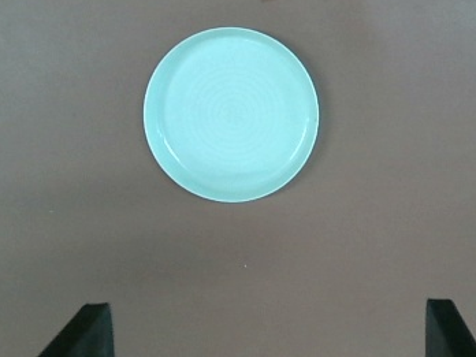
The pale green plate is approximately 18.6 cm in width.
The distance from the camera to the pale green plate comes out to 57.2 cm.
